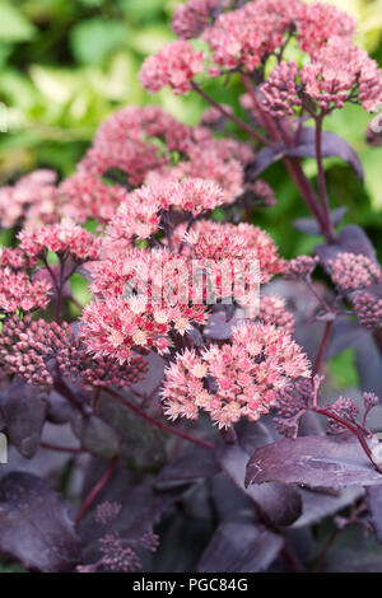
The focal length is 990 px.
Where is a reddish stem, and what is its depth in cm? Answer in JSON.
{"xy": [290, 163], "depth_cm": 49.6}
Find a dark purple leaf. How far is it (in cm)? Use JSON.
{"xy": [307, 152], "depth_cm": 47.3}
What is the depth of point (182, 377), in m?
0.37
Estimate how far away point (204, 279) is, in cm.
39.4
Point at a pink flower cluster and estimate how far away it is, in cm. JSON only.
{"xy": [154, 162], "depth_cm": 49.3}
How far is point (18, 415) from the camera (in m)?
0.43
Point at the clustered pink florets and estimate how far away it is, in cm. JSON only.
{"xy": [233, 375], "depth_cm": 37.0}
